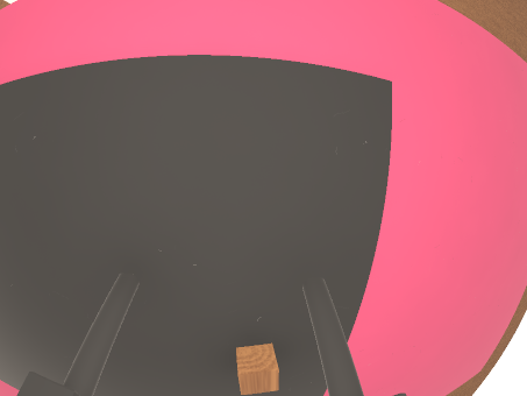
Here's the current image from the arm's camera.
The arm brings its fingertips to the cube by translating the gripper 0.022 meters right, 0.056 meters down and 0.020 meters back.
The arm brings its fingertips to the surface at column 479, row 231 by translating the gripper 0.225 meters right, 0.001 meters up and 0.031 meters forward.
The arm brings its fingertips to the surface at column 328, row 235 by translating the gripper 0.059 meters right, 0.016 meters up and 0.020 meters forward.
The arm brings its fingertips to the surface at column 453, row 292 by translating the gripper 0.209 meters right, 0.057 meters down and 0.018 meters forward.
